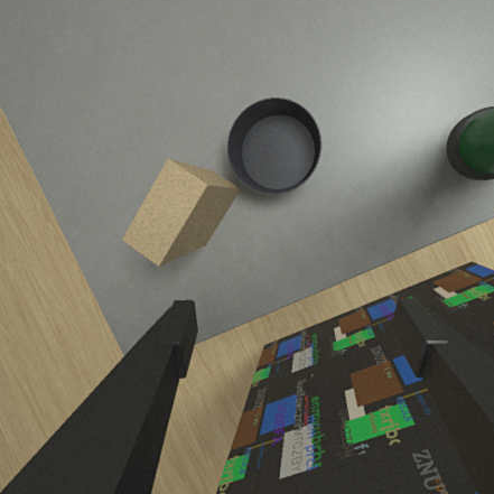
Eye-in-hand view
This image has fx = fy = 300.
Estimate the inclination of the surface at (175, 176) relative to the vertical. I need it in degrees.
approx. 90°
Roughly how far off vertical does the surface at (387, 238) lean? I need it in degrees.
approx. 90°
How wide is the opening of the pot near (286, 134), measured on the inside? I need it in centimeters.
approx. 12.0 centimeters
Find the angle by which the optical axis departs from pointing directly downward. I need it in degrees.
approx. 15°
